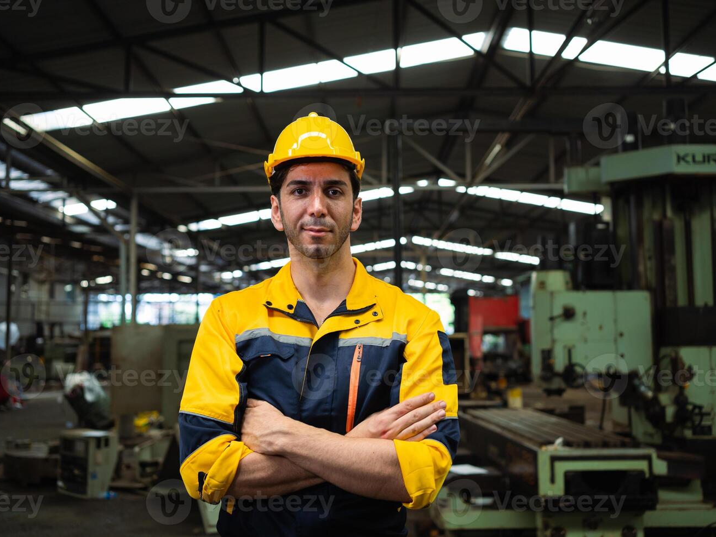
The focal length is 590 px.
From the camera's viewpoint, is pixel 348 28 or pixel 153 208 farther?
pixel 153 208

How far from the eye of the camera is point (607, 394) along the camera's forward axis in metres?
4.30

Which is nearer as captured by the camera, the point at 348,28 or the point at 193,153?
the point at 348,28

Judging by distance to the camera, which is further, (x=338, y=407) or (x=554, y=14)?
(x=554, y=14)

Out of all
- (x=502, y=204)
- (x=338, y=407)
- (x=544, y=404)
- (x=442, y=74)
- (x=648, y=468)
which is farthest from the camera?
(x=502, y=204)

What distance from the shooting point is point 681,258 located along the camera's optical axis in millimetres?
4179

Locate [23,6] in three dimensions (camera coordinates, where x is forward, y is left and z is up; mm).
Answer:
(5676, 3214, 2520)

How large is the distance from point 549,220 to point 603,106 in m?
7.72

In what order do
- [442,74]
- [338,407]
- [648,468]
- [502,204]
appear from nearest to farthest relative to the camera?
[338,407] < [648,468] < [442,74] < [502,204]

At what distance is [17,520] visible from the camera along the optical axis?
16.9ft

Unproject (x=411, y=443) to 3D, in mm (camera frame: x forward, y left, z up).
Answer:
(1367, -123, -403)

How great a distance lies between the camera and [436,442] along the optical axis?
141 cm

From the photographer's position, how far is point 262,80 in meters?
6.33

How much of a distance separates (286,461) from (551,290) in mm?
3093

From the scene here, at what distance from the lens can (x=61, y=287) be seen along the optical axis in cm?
2413

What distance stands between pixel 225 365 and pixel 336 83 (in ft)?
25.8

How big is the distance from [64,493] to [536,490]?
4878 mm

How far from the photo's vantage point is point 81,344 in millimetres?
14473

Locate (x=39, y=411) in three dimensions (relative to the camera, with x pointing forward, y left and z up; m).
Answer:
(12.29, 6.64, -2.98)

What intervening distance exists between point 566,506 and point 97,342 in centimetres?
1336

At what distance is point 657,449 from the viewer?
13.5 feet

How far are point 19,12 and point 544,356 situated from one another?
581cm

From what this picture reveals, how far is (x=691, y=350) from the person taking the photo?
3936mm
